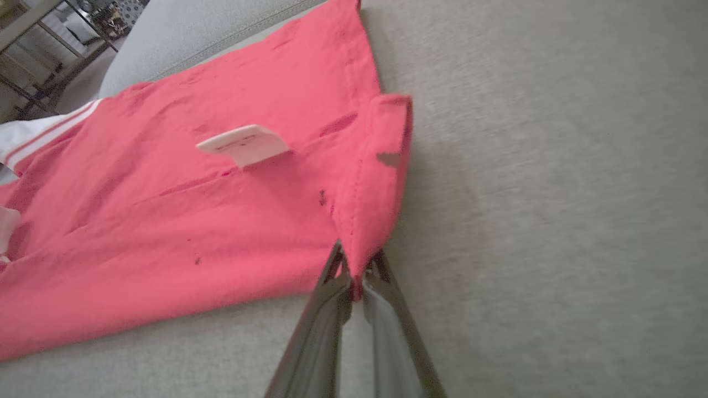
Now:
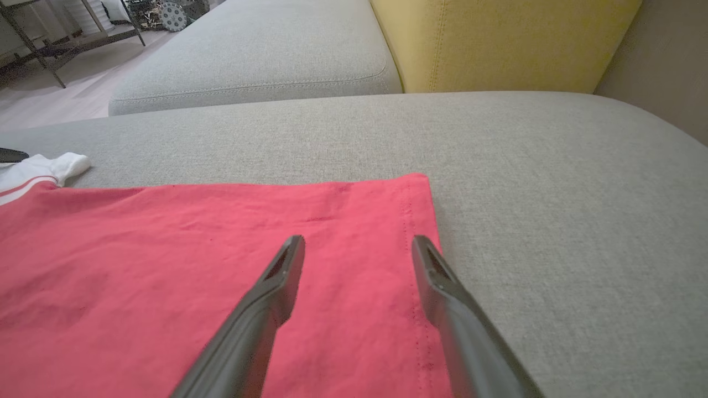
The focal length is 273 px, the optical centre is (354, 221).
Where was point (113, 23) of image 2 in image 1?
[85, 44]
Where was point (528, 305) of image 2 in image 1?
[557, 137]
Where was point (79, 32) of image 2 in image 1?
[60, 65]
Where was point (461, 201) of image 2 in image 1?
[457, 56]
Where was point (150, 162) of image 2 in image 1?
hidden
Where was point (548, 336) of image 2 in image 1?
[588, 161]
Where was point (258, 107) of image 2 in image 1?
[224, 52]
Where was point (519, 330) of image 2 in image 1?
[549, 165]
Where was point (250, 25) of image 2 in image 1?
out of view
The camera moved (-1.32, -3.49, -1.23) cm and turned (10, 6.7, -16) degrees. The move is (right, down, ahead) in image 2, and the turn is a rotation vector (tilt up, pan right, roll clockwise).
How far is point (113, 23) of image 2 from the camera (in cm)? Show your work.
Same point in image 1: (85, 44)
Lens distortion: too large to triangulate
Depth by eye: about 246.1 cm
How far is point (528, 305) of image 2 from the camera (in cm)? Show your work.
Same point in image 1: (557, 137)
Lens distortion: small
Corrected for the turn = (557, 137) rotated by (-10, -6.7, 16) degrees = (515, 239)
Parallax in y = 239 - 305 = -66 px
Pixels from centre = 239 - 221 = 18 px
Depth = (focal length * move down - pixels from centre * move ahead) / parallax = (273 * (-3.49) - 18 * (-1.23)) / (-66) = (-952.77 - (-22.14)) / (-66) = -930.63 / (-66) = 14.1 cm
